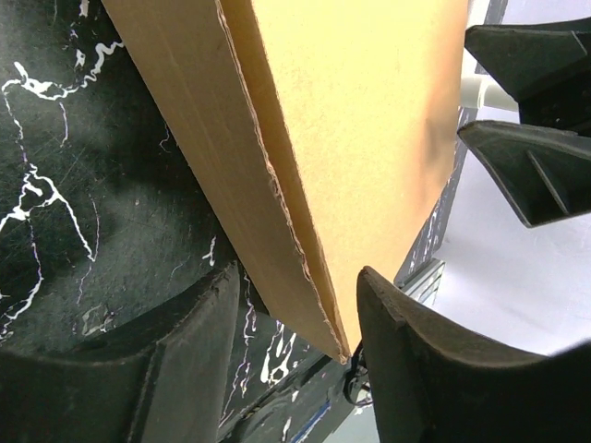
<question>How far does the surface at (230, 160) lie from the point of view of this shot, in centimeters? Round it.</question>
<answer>14 centimeters</answer>
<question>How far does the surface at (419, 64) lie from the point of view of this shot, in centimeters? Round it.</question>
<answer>19 centimeters</answer>
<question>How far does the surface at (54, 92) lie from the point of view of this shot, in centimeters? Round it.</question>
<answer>12 centimeters</answer>
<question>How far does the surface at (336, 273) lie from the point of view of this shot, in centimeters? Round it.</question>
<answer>18 centimeters</answer>
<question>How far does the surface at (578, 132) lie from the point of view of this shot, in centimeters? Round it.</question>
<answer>26 centimeters</answer>
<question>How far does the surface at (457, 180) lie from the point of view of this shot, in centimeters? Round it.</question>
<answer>69 centimeters</answer>
